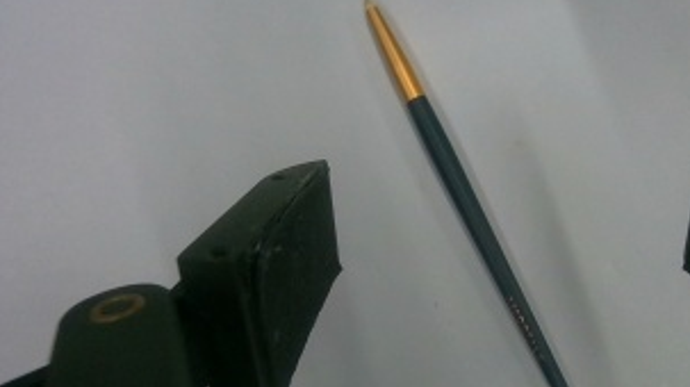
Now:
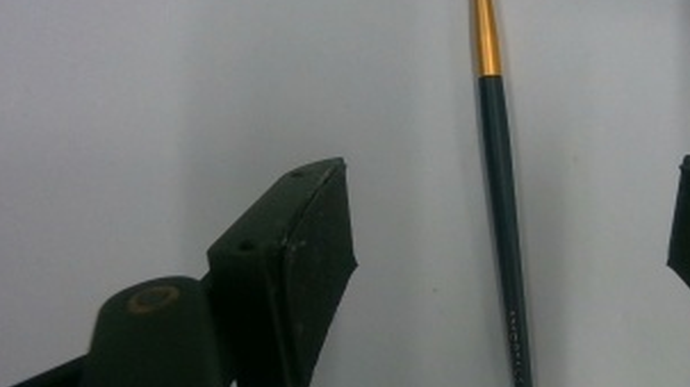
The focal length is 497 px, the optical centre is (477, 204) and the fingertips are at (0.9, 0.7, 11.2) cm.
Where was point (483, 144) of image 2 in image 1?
[432, 161]
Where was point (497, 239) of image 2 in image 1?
[475, 239]
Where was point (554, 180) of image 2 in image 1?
[506, 169]
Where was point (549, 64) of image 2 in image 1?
[464, 69]
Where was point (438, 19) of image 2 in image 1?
[353, 66]
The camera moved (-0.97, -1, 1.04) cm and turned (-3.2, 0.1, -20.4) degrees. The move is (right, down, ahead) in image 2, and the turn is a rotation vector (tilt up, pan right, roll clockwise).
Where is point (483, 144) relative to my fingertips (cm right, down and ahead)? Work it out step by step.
Same point in image 1: (432, 161)
Lens distortion: small
Without the rotation = (432, 161) rotated by (3.2, -0.1, 20.4) degrees = (454, 120)
Parallax in x = 454 - 483 = -29 px
Pixels from centre = 454 - 477 = -23 px
Depth = (focal length × move right - pixels from centre × move ahead) / parallax = (497 × (-0.97) - (-23) × 1.04) / (-29) = (-482.09 - (-23.92)) / (-29) = -458.17 / (-29) = 15.8 cm
Right of the camera = (x - centre x) × depth / focal length = (483 - 477) × 15.8 / 497 = 0.2 cm
Down from the camera = (y - centre y) × depth / focal length = (144 - 204) × 15.8 / 497 = -1.9 cm
From the fingertips = (right, down, depth) - fingertips = (0.2, -1.9, 15.8) - (0.9, 0.7, 11.2) = (-0.7, -2.6, 4.6) cm
Between the fingers? no
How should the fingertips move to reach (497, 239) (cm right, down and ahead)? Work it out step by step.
Same point in image 1: (475, 239)
Lens distortion: small
Without the rotation = (475, 239) rotated by (3.2, -0.1, 20.4) degrees = (467, 209)
Parallax in x = 467 - 497 = -30 px
Pixels from centre = 467 - 477 = -10 px
Depth = (focal length × move right - pixels from centre × move ahead) / parallax = (497 × (-0.97) - (-10) × 1.04) / (-30) = (-482.09 - (-10.4)) / (-30) = -471.69 / (-30) = 15.7 cm
Right of the camera = (x - centre x) × depth / focal length = (497 - 477) × 15.7 / 497 = 0.6 cm
Down from the camera = (y - centre y) × depth / focal length = (239 - 204) × 15.7 / 497 = 1.1 cm
From the fingertips = (right, down, depth) - fingertips = (0.6, 1.1, 15.7) - (0.9, 0.7, 11.2) = (-0.3, 0.4, 4.5) cm
Between the fingers? no
